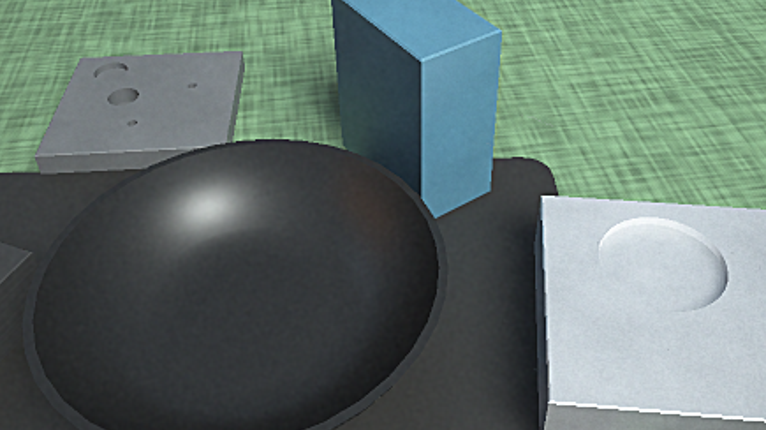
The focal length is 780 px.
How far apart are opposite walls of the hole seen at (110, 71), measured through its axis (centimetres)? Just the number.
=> 1.6
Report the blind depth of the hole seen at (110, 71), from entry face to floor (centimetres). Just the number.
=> 0.3
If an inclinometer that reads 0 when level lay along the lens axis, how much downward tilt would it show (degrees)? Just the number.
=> 44
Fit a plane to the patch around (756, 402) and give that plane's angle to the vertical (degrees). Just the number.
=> 90
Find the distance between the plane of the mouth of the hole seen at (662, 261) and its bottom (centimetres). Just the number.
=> 0.3
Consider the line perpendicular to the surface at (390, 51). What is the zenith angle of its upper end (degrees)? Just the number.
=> 90
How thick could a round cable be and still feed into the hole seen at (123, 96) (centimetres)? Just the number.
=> 1.4
